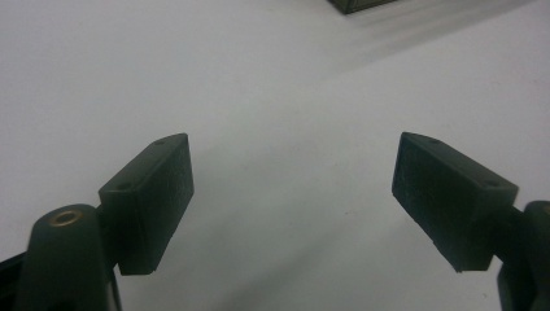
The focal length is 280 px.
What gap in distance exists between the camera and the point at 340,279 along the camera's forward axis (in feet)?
0.372

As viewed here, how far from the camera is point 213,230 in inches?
4.65

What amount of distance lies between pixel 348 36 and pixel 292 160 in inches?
4.43

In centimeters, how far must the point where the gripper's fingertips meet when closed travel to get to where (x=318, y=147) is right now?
4.3

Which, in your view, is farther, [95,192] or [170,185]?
[95,192]

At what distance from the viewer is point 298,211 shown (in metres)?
0.127

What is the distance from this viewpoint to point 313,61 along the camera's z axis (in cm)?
18.1

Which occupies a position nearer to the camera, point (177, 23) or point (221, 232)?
point (221, 232)

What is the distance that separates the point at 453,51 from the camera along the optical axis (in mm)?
204

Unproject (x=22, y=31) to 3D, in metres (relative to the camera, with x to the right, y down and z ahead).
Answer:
(-0.148, -0.073, 0.165)

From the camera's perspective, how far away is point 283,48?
18.4cm

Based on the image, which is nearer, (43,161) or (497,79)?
(43,161)

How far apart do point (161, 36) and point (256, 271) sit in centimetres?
15.2

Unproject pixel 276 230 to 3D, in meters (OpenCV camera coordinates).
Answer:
(0.001, 0.032, 0.121)

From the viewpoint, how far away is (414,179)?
93 mm

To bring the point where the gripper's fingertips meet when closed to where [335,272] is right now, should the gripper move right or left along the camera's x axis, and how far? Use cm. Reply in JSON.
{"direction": "right", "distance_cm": 2.0}

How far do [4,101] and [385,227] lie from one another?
0.635ft

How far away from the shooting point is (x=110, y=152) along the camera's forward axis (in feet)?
0.430

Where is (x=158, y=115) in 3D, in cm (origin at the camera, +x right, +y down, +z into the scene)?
(-6.0, -2.1, 14.5)

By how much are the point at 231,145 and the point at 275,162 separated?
0.078 ft

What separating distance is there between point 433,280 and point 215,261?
0.091 m

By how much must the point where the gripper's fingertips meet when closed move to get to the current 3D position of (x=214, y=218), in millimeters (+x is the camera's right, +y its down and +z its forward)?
(-31, 32, 13)

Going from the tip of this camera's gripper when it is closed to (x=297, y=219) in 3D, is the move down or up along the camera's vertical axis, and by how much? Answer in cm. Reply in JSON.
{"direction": "down", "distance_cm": 3.3}

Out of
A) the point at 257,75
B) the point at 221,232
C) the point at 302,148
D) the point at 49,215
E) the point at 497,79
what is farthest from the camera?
the point at 497,79

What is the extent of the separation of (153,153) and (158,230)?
0.023m

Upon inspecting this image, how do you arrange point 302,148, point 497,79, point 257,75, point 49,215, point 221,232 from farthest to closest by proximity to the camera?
point 497,79 > point 257,75 > point 302,148 > point 221,232 > point 49,215

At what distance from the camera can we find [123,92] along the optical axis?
0.493 feet
